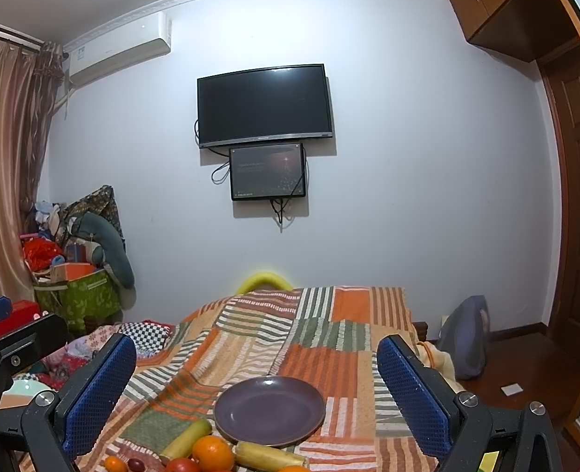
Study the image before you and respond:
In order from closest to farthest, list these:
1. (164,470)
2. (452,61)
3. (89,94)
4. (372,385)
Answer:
1. (164,470)
2. (372,385)
3. (452,61)
4. (89,94)

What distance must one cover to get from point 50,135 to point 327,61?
2.12 m

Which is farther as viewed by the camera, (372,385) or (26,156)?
(26,156)

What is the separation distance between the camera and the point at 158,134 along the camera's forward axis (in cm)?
156.5

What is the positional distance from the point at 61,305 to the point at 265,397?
1.46m

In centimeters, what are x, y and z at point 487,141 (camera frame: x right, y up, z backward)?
(125.5, 60.8, -143.4)

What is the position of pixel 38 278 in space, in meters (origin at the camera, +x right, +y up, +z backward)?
(-1.489, -0.227, -1.223)

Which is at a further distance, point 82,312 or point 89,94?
point 89,94

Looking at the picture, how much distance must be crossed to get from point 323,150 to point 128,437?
1.50m

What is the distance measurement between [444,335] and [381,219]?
29.67 inches

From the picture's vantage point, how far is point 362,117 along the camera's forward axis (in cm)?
148.4

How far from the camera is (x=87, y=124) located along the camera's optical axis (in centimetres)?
158.4

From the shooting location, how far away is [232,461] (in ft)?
0.95

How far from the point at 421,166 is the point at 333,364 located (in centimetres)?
129.8

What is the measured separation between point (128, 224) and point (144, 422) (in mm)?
1537

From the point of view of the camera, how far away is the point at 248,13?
1.44 m

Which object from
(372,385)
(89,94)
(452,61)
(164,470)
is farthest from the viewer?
(89,94)

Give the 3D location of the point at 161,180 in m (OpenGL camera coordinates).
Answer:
(-0.761, 0.349, -1.593)

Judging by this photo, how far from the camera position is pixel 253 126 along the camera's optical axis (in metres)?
1.46

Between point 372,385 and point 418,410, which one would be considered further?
point 372,385

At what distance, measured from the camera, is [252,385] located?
50.3 centimetres

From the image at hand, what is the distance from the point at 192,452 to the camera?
1.041 feet

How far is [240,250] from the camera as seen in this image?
63.32 inches
